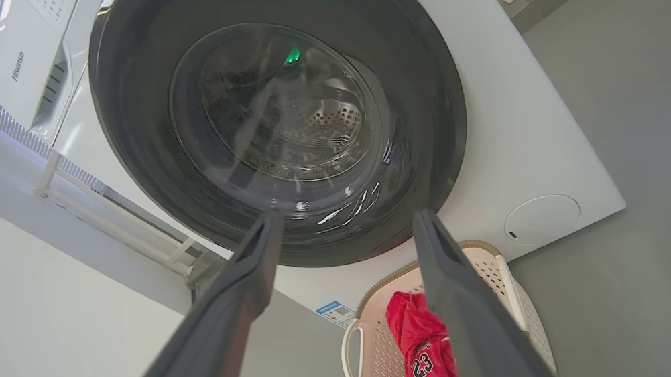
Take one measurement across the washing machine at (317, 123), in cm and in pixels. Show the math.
True size ≈ 75.9 cm
Endpoints: (21, 123), (576, 123)
Apparent size = 576 - 21 = 555 px
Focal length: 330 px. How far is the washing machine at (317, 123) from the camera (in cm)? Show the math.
Depth = focal length · true size / apparent size = 330 · 75.9 / 555 = 45.1 cm
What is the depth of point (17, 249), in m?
1.224
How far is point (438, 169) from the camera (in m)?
0.403
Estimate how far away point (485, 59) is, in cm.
36.4
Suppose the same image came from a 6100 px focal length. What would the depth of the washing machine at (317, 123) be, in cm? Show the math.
Depth = focal length · true size / apparent size = 6100 · 75.9 / 555 = 834.2 cm
